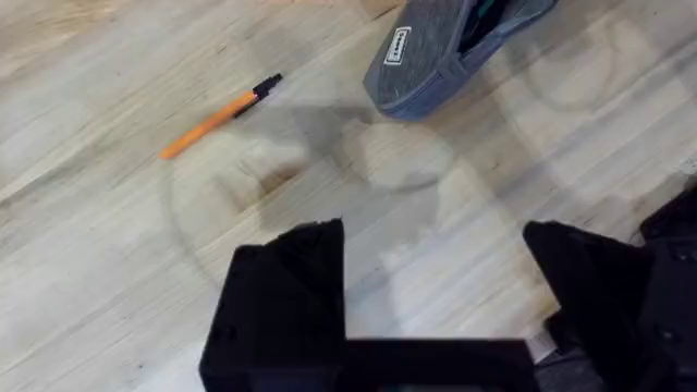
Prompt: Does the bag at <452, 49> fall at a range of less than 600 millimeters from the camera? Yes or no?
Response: yes

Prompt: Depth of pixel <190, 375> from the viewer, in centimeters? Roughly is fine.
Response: approx. 43 centimeters

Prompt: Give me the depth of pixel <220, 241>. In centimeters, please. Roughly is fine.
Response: approx. 42 centimeters

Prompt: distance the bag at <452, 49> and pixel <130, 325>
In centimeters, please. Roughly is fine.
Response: approx. 42 centimeters

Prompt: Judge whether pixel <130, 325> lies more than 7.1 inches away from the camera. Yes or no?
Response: yes

